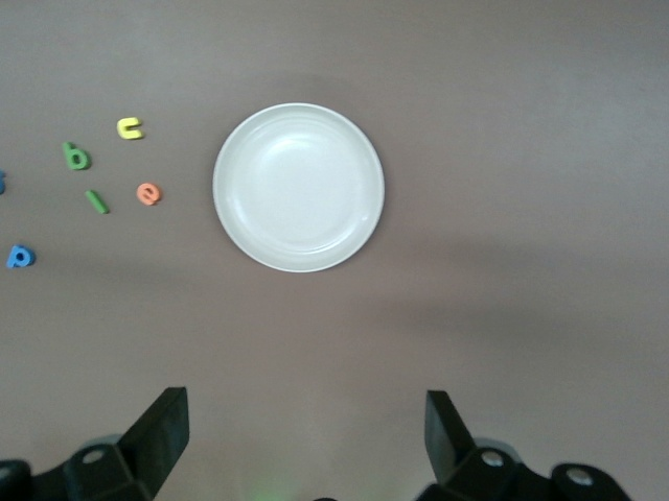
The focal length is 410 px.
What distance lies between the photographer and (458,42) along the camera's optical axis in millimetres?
451

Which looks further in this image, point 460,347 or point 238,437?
point 238,437

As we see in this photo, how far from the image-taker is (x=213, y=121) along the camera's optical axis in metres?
0.480

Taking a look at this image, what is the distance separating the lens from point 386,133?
479 millimetres

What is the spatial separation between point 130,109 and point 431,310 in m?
0.450

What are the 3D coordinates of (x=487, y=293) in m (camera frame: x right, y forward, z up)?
(0.197, 0.529, -0.055)

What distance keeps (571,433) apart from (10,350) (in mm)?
811

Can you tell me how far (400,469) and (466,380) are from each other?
0.577 ft

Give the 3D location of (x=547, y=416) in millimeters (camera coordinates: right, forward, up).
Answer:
(302, 576, -237)

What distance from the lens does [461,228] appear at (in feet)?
1.666

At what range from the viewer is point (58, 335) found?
560 millimetres

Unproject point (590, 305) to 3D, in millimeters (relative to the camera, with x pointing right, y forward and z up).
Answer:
(335, 531, -71)

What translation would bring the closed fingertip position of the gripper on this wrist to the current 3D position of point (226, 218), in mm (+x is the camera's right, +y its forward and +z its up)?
(-123, 324, 100)

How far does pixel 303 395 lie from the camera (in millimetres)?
575

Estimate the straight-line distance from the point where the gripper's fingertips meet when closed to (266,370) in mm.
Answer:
425

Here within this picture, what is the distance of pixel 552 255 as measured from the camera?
514mm

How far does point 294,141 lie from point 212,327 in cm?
27.2

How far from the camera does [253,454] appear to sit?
60.4cm

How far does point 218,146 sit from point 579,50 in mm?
429

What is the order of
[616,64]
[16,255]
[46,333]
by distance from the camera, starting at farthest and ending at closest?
[46,333] > [16,255] > [616,64]

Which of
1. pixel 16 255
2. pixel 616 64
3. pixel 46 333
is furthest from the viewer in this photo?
pixel 46 333

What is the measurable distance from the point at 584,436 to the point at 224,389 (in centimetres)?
52.7

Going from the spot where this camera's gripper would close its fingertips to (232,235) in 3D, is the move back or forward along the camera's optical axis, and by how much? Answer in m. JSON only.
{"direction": "forward", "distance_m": 0.325}

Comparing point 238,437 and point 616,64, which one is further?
point 238,437

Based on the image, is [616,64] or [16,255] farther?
[16,255]

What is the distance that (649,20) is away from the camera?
1.451 feet

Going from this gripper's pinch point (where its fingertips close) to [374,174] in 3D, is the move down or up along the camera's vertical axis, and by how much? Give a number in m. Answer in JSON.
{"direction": "up", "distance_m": 0.150}
